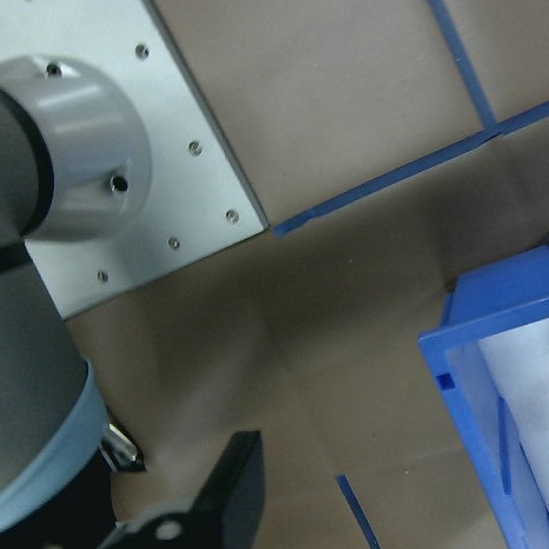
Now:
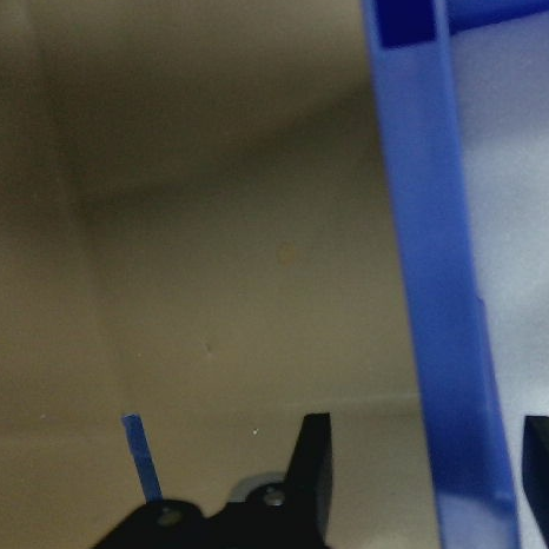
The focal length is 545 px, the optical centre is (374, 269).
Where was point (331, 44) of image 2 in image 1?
[403, 288]
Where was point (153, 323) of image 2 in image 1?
[343, 428]
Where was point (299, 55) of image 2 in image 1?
[389, 295]
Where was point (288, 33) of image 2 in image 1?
[381, 287]
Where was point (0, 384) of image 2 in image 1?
[269, 472]
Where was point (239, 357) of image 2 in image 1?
[390, 437]
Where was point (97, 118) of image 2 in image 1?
[297, 339]
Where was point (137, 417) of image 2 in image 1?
[343, 475]
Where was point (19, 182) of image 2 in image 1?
[263, 374]
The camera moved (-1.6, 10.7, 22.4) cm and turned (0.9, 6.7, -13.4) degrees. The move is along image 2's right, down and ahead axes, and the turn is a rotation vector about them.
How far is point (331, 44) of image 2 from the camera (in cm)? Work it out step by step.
Same point in image 1: (403, 288)
Lens distortion: small
Corrected for the turn = (403, 288) rotated by (-0.9, -6.7, 13.4) degrees = (334, 295)
Parallax in y = 295 − 44 = 251 px
Pixels from centre = 295 − 269 = 26 px
Depth = (focal length × move down − pixels from centre × move ahead) / parallax = (545 × 10.7 − 26 × 22.4) / 251 = (5831.5 − 582.4) / 251 = 5249.1 / 251 = 20.9 cm
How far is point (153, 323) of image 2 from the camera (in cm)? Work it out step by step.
Same point in image 1: (343, 428)
Lens distortion: small
Corrected for the turn = (343, 428) rotated by (-0.9, -6.7, 13.4) degrees = (241, 421)
Parallax in y = 421 − 323 = 98 px
Pixels from centre = 421 − 269 = 152 px
Depth = (focal length × move down − pixels from centre × move ahead) / parallax = (545 × 10.7 − 152 × 22.4) / 98 = (5831.5 − 3404.8) / 98 = 2426.7 / 98 = 24.8 cm
